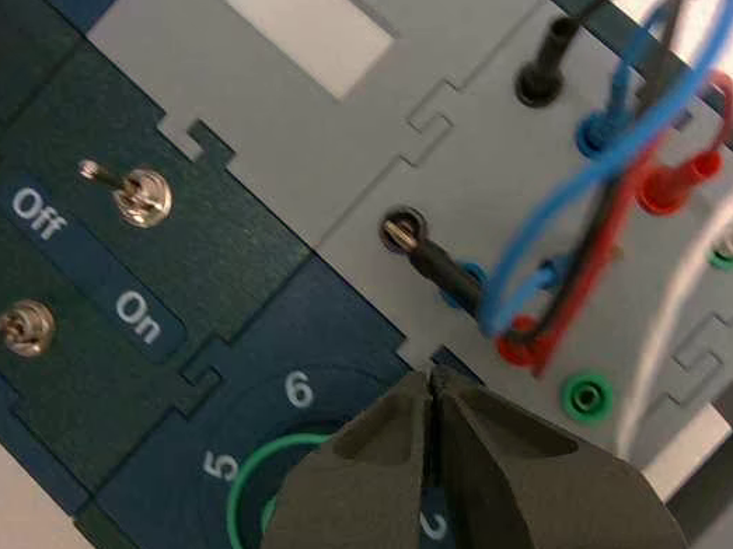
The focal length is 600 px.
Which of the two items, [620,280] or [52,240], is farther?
[52,240]

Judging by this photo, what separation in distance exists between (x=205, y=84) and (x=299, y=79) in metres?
0.029

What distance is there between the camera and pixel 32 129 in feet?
0.616

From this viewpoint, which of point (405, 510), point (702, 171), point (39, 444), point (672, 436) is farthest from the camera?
point (39, 444)

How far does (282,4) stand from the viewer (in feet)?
0.588

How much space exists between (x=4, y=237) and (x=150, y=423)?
7.3 centimetres

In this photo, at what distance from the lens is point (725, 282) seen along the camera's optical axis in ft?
0.511

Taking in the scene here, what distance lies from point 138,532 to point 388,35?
16.3 centimetres

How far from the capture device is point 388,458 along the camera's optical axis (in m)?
0.088

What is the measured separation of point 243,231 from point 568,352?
0.099 m

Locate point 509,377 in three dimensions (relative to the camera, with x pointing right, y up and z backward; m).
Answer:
(0.040, -0.029, -0.163)

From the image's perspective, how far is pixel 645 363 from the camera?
158mm

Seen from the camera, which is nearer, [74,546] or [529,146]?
[529,146]

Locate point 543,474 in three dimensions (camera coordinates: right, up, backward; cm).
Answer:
(2.5, -2.8, -8.2)

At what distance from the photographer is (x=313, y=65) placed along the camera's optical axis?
0.177 m

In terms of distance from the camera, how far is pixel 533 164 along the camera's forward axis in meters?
0.165

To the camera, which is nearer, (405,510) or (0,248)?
(405,510)

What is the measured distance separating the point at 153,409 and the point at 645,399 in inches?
5.50

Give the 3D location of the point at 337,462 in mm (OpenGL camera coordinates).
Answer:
(-4, -27, -86)

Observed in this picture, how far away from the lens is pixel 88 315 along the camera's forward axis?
0.182 metres

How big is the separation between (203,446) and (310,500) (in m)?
0.109

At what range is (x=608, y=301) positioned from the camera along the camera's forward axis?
0.526ft

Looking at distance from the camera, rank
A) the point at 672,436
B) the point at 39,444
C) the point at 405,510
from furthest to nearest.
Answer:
1. the point at 39,444
2. the point at 672,436
3. the point at 405,510
